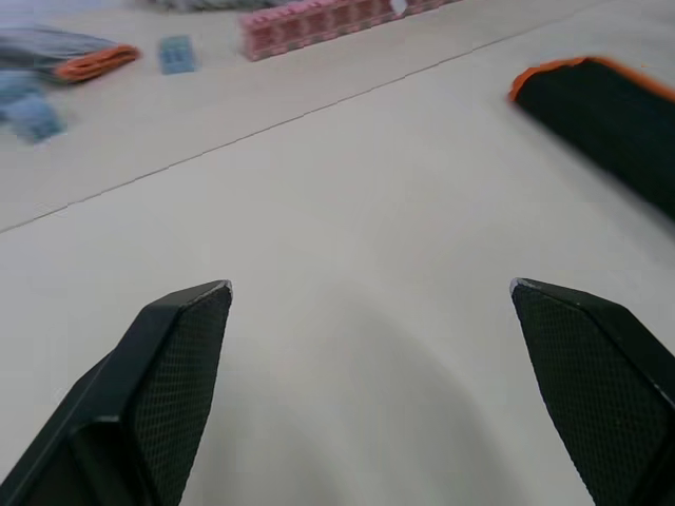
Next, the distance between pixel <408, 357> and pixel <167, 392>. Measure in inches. ~3.7 in
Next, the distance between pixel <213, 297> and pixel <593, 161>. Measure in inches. ~8.2 in
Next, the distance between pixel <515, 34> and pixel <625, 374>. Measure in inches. ~13.5 in
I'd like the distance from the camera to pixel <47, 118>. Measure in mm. ~275 mm
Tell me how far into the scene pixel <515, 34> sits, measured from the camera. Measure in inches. ~13.0 in
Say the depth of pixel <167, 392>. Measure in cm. ~6.5 cm
